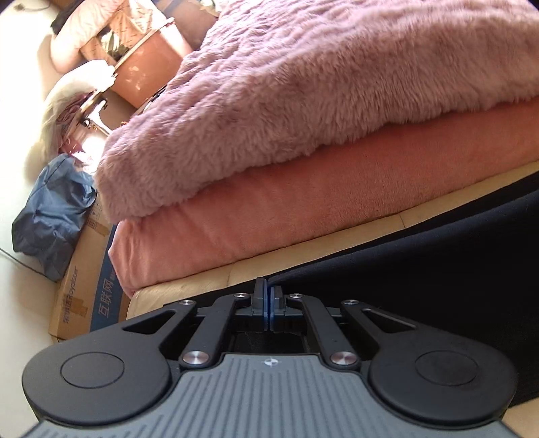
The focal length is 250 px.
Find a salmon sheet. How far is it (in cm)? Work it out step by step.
Pixel: (303, 202)
Opposite edges: (316, 151), (340, 229)
Apparent size = sqrt((340 - 316)^2 + (229 - 151)^2) = 82 px
Physical size ≈ 8.0 cm
Distance from the camera = focal length * physical size / apparent size = 250 * 8.0 / 82 = 24.4 cm
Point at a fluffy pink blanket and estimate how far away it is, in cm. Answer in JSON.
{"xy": [319, 94], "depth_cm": 19.9}
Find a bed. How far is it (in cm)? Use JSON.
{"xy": [303, 249], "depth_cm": 24.1}
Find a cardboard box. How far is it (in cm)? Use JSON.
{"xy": [84, 289], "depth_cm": 86.3}
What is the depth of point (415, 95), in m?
0.171
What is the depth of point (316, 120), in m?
0.210
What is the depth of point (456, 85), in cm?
15.0
